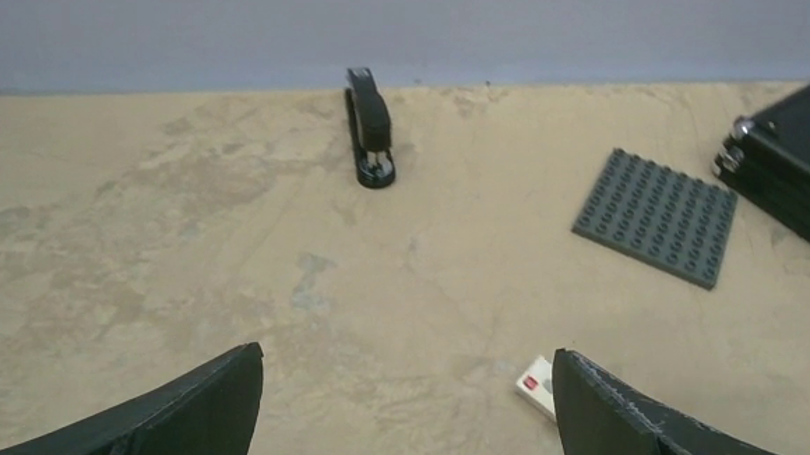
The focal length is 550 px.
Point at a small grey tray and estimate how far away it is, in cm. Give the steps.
Position in the image: (652, 214)
Opposite edges: (592, 190), (725, 242)
Apparent size = sqrt((725 - 592)**2 + (242 - 190)**2) = 143 px
Physical size ~ 12.4 cm
Depth = focal length * physical size / apparent size = 550 * 12.4 / 143 = 47.7 cm
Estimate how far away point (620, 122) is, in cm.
59.5
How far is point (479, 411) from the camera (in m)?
0.373
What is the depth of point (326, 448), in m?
0.349
